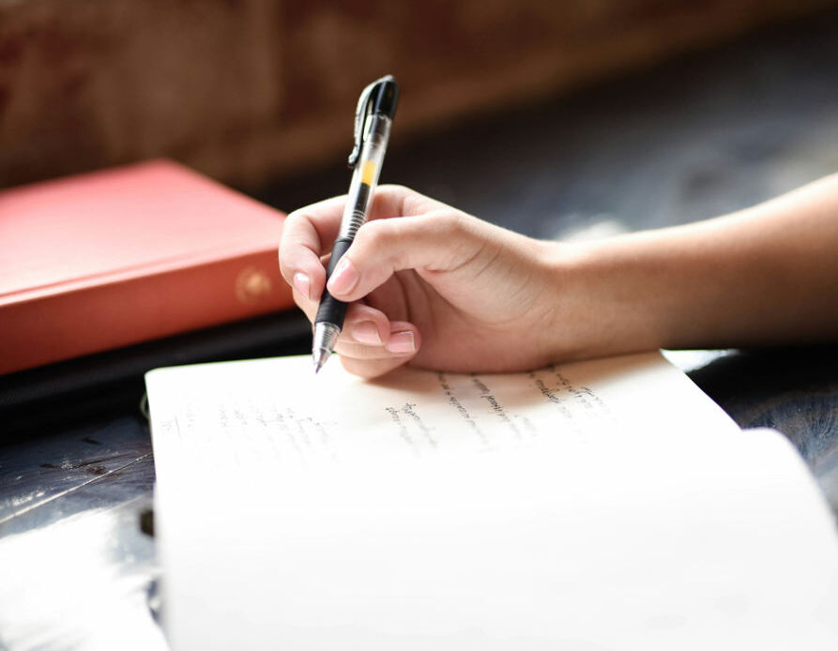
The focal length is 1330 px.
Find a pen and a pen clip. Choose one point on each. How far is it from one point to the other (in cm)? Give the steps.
Pen: at (357, 202), depth ≈ 60.3 cm
Pen clip: at (362, 119), depth ≈ 63.2 cm
Difference in the image plane ≈ 4.2 cm
Depth difference = 63.2 − 60.3 = 2.9 cm
Straight-line distance = √(difference in the image plane² + depth difference²) = √(4.2² + 2.9²) = 5.1 cm
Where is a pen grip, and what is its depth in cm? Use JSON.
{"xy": [328, 300], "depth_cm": 57.1}
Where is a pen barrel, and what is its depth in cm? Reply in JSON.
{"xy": [365, 176], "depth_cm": 61.1}
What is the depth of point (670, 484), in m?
0.480
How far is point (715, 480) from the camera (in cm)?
47.9
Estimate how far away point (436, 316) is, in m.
0.621
